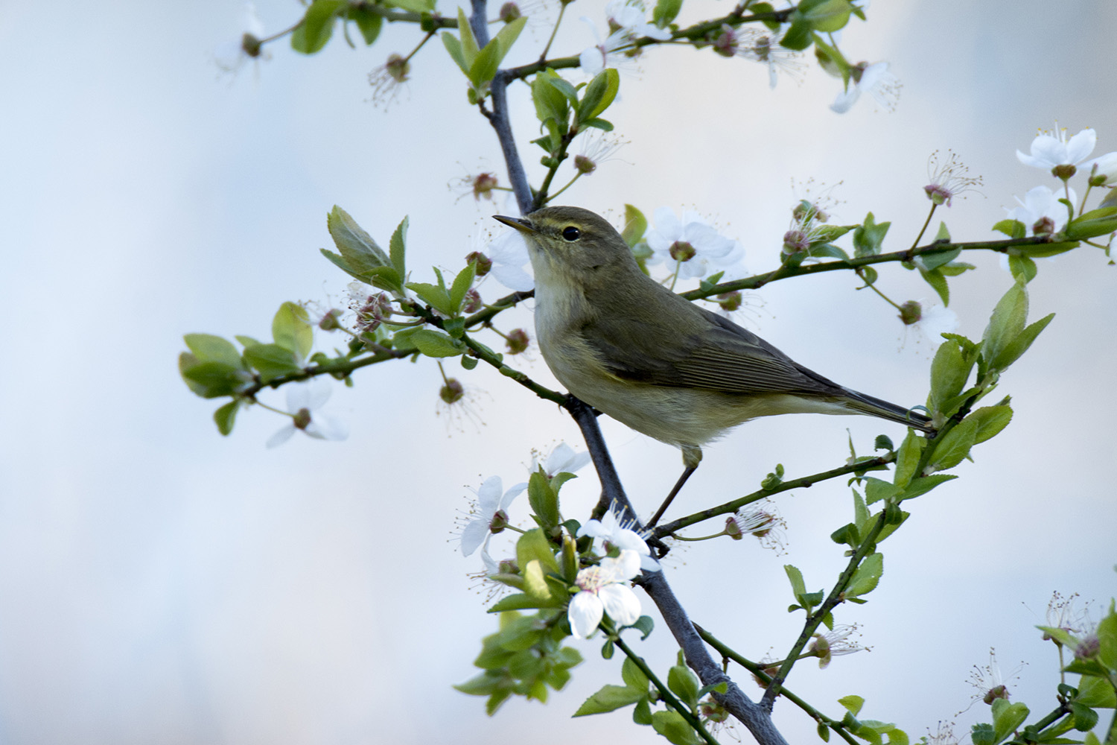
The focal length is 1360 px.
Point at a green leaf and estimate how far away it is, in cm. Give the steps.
Location: (1005, 323)
Edge pixels: (989, 362), (1022, 283)
Size in pixels = √((1022 − 989)² + (362 − 283)²) = 86 px
Actual size ≈ 1.9 cm
Depth = focal length × actual size ÷ size in pixels = 1360 × 1.9 ÷ 86 = 30.0 cm
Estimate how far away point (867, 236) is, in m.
0.363
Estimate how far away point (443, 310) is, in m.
0.318
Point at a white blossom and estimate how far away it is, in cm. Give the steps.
Location: (605, 594)
Edge pixels: (574, 637), (637, 554)
Size in pixels = √((637 − 574)² + (637 − 554)²) = 104 px
Actual size ≈ 2.2 cm
Depth = focal length × actual size ÷ size in pixels = 1360 × 2.2 ÷ 104 = 28.8 cm
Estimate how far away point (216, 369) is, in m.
0.296
